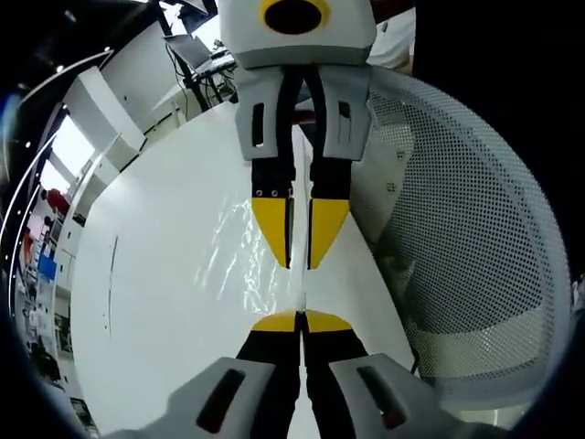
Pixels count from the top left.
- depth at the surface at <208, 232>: 11 in
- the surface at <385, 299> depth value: 7 in
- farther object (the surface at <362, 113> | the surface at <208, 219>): the surface at <208, 219>
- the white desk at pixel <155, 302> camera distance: 10 in
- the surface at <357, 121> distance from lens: 4 in
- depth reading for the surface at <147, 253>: 12 in
